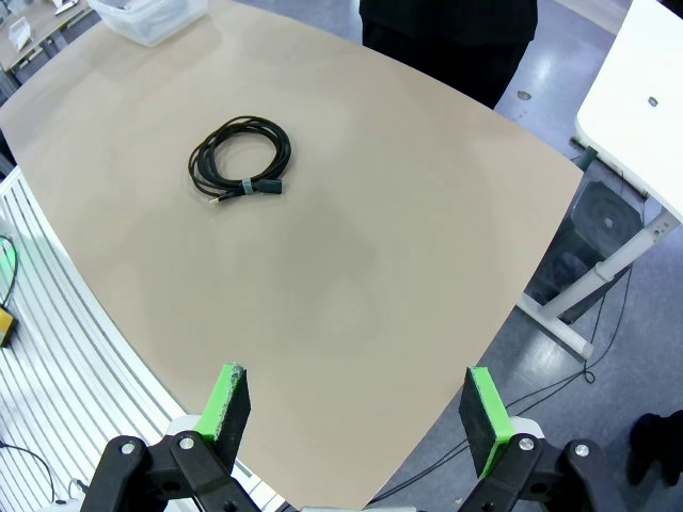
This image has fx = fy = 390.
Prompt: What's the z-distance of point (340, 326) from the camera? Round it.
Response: 43 centimeters or so.

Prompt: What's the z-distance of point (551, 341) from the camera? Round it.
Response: 119 centimeters or so.

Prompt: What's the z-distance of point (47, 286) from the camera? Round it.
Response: 63 centimeters or so.

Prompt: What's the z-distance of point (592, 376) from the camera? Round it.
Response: 113 centimeters or so.

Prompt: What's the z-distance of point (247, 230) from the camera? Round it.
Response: 48 centimeters or so.

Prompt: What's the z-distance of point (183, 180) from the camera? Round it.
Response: 52 centimeters or so.

